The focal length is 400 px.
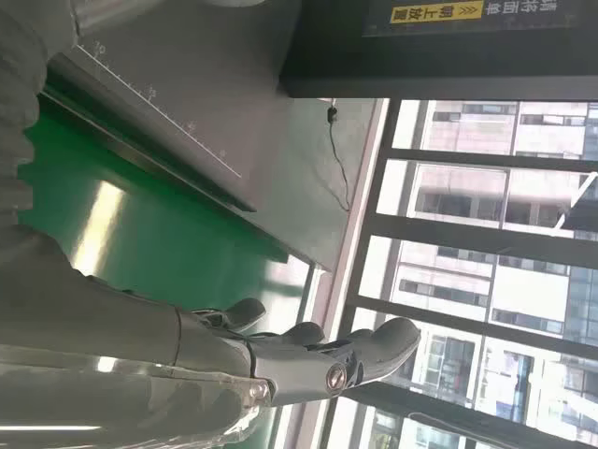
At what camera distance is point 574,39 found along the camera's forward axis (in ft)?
1.13

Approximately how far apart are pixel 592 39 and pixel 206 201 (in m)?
0.39

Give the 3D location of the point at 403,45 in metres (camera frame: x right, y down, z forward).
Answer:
(0.106, -0.183, 0.408)

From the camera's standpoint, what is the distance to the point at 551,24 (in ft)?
1.16

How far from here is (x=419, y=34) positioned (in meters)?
0.40

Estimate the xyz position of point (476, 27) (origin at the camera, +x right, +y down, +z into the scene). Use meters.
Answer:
(0.170, -0.189, 0.382)

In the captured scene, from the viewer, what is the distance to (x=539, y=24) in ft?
1.18

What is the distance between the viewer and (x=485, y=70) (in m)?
0.37

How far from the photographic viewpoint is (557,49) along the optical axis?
348 millimetres

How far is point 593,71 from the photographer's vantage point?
332 mm

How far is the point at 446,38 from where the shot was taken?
1.285 feet

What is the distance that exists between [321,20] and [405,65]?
0.12 metres

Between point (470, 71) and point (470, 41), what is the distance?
0.03m

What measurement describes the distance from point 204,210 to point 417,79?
10.52 inches

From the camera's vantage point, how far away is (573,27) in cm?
34.7

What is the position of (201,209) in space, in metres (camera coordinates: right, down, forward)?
(-0.111, -0.017, 0.459)
